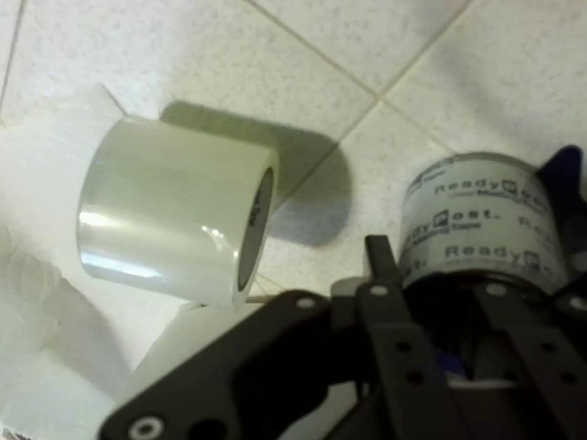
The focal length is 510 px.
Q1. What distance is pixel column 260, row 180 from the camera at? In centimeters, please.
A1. I'd say 16.1 cm.

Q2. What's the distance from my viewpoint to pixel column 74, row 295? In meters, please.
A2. Maybe 0.281 m.

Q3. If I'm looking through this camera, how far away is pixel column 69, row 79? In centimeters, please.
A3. Roughly 18.6 cm from the viewpoint.

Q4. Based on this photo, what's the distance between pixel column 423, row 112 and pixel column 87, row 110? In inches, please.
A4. Close to 4.8 in.

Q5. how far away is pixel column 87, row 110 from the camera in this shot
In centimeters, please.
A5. Estimated at 19.2 cm.

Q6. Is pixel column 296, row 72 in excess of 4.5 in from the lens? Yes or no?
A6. Yes

